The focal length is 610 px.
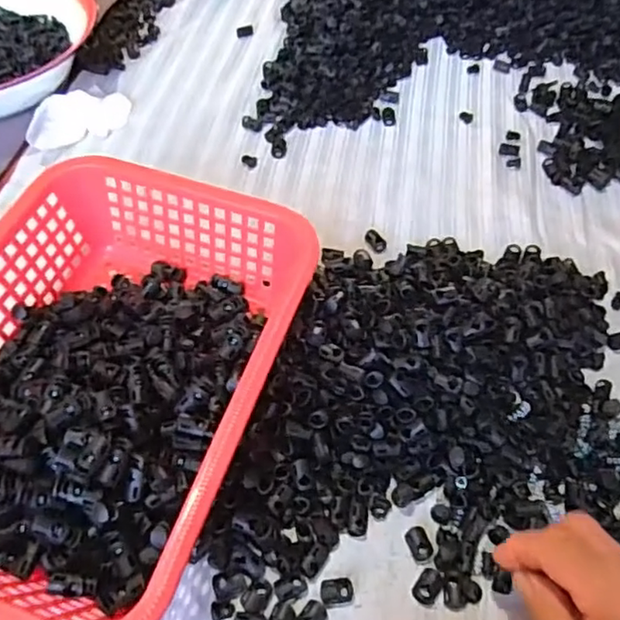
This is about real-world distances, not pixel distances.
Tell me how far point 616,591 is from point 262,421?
0.223 m

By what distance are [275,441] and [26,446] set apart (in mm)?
151

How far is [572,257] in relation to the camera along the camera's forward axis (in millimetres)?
536

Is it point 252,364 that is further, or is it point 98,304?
point 98,304

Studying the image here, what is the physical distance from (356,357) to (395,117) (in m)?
0.316

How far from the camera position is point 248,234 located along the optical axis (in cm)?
45.9

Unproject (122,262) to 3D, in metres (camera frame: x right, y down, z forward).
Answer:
(-0.157, -0.040, 0.513)

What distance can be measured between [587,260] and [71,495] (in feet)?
1.480

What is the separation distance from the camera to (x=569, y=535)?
31.7cm

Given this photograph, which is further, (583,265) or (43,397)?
(583,265)

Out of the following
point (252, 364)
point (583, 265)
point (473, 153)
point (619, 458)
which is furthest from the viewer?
point (473, 153)

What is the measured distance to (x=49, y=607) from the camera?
31.8cm

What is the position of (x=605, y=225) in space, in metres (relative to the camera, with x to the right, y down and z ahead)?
(0.274, -0.078, 0.567)

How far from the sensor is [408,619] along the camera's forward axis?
0.371 metres

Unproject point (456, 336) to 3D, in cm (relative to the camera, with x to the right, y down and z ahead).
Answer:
(10.8, 2.0, 45.1)

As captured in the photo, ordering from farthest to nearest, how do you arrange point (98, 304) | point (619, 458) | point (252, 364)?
1. point (98, 304)
2. point (619, 458)
3. point (252, 364)

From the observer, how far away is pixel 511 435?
418mm

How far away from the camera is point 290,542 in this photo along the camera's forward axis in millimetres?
389

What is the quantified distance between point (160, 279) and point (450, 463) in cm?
25.7

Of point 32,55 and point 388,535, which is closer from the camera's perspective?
point 388,535

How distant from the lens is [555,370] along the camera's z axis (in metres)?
0.451

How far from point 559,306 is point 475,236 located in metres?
0.104

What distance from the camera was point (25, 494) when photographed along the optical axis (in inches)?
13.64
